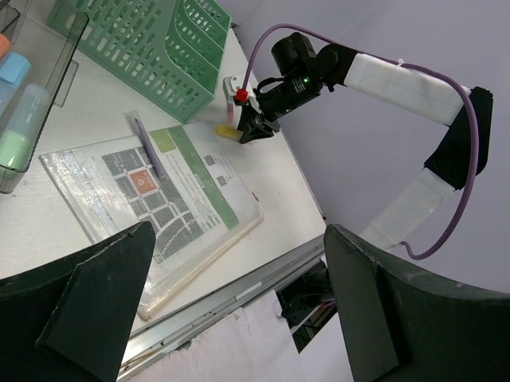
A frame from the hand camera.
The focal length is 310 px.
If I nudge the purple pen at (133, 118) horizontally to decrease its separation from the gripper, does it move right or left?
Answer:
right
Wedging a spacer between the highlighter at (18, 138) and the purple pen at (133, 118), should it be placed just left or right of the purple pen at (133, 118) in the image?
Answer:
left
